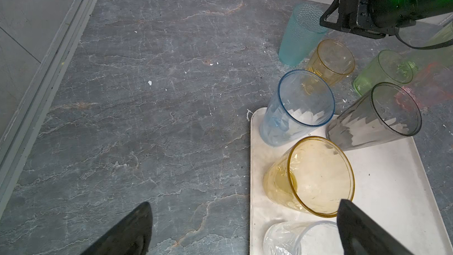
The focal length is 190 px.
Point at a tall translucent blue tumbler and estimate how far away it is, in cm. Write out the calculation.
Position in the image: (304, 34)
Opposite edges: (286, 28), (319, 42)
Size in the image = sqrt((319 - 286)^2 + (42 - 28)^2) = 36 px
True size ≈ 7.2 cm
Depth = focal length * true size / size in the image = 190 * 7.2 / 36 = 38.0 cm
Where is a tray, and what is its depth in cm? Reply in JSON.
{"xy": [393, 196], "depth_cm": 37.2}
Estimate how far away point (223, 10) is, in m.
0.49
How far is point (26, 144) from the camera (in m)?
0.30
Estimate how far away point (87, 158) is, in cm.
29.9
